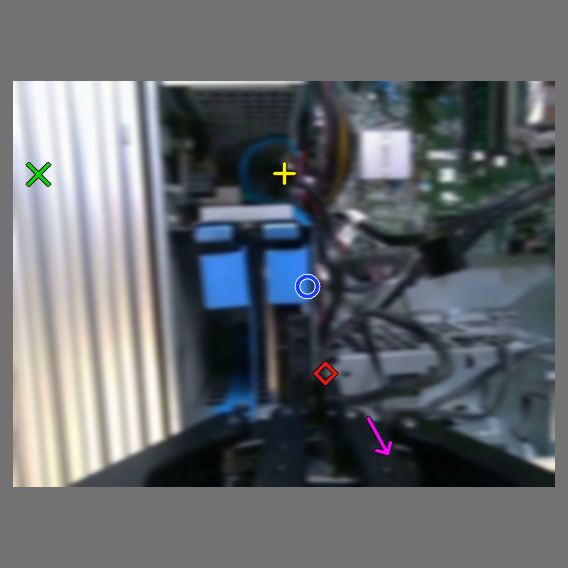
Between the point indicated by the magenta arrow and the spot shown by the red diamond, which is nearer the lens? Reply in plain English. The point indicated by the magenta arrow, by the look of it.
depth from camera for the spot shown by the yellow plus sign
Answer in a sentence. It's 22.5 centimeters away.
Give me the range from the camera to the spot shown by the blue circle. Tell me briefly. About 16.3 centimeters from the camera.
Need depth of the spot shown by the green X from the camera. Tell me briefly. Somewhere near 29.4 centimeters.
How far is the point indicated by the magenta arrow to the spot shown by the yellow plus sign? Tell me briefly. 18.5 centimeters
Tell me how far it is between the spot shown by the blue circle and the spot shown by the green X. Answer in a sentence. It's about 28.3 centimeters.
